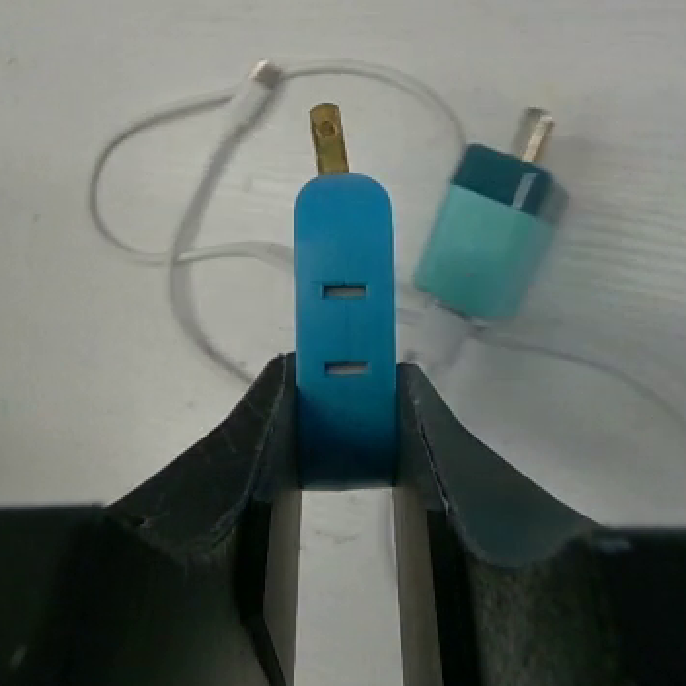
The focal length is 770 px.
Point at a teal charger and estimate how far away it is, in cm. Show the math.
Pixel: (492, 228)
Edge pixels: (457, 313), (542, 112)
Span in the image = √((542 − 457)² + (313 − 112)²) = 218 px
Physical span ≈ 6.4 cm
Distance from the camera = focal length × physical span / span in the image = 770 × 6.4 / 218 = 22.6 cm
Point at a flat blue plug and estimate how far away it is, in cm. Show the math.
Pixel: (345, 277)
Edge pixels: (345, 170), (345, 488)
Span in the image = 488 − 170 = 318 px
Physical span ≈ 5.3 cm
Distance from the camera = focal length × physical span / span in the image = 770 × 5.3 / 318 = 12.8 cm
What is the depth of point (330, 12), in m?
0.27
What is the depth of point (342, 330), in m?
0.13
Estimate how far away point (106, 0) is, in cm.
31.1
